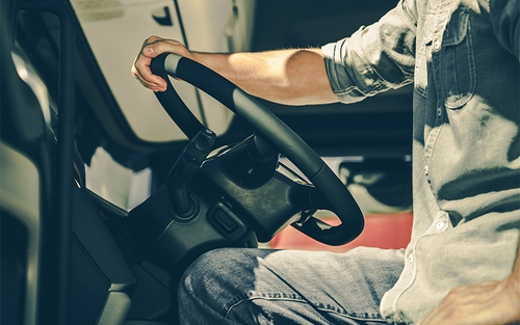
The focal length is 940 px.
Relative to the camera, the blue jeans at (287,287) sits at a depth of 160 centimetres.
